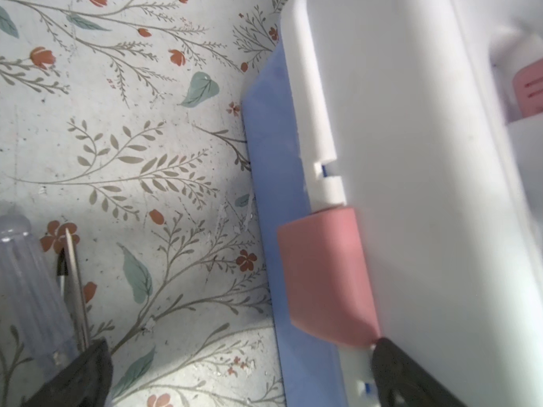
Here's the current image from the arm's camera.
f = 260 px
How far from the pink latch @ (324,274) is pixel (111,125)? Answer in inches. 5.4 inches
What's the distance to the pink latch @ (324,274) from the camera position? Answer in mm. 113 millimeters
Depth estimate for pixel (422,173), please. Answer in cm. 9.3 centimeters
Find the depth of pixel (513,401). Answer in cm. 8.2 centimeters
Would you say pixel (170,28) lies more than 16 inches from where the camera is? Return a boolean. false
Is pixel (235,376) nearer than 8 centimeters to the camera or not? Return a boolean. false
